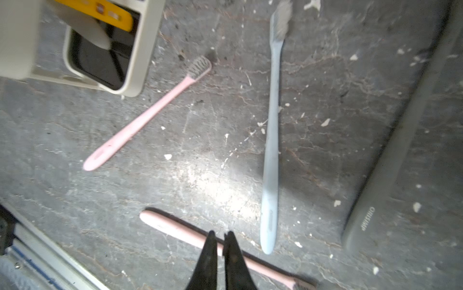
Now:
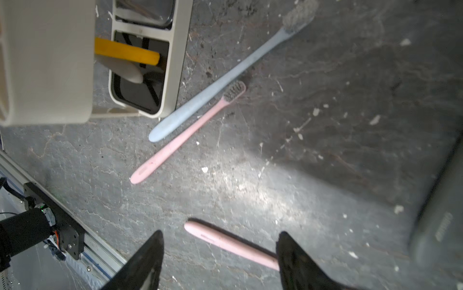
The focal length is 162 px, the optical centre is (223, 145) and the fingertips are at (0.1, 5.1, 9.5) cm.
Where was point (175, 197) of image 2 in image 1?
[133, 184]
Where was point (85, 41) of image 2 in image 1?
out of view
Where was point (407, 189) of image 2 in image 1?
[345, 186]
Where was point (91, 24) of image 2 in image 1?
out of view
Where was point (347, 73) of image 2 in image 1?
[307, 77]
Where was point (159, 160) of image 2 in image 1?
[118, 143]
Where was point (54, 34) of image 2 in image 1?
out of view
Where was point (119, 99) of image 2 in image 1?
[76, 68]
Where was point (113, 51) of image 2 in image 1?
[76, 2]
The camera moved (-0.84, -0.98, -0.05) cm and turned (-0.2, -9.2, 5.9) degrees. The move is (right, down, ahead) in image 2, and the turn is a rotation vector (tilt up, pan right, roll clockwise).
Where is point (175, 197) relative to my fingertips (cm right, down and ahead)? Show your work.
In image 1: (133, 184)
Lens distortion: small
With the camera's turn undone = (133, 184) rotated by (0.2, 9.2, -5.9) degrees = (169, 188)
Shift in y = 188 - 197 = -9 px, too small to triangulate
Depth ≈ 19.7 cm
Right of the camera ≈ -5.8 cm
Down from the camera ≈ 5.9 cm
Offset = (right, down, depth) - fingertips = (-5.8, 5.9, 19.7) - (0.1, 5.1, 9.5) = (-5.9, 0.8, 10.2) cm
Is that point where the fingertips would close? no
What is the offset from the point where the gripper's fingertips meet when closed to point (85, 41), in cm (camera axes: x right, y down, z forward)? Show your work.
In image 1: out of view, so can't triangulate
Depth ≈ 8.6 cm
Right of the camera ≈ -7.3 cm
Down from the camera ≈ -5.1 cm
Offset = (right, down, depth) - fingertips = (-7.3, -5.1, 8.6) - (0.1, 5.1, 9.5) = (-7.4, -10.2, -0.9) cm
Is that point where the fingertips would close? no
